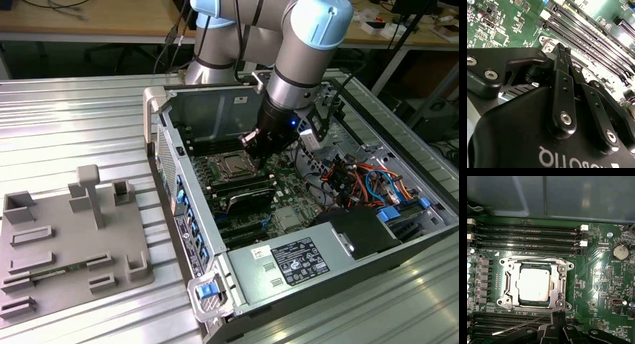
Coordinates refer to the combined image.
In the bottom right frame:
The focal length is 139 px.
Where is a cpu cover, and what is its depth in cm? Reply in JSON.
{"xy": [559, 281], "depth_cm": 18.4}
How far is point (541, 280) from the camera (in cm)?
18.3
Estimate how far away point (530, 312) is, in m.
0.19
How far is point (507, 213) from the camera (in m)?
0.19
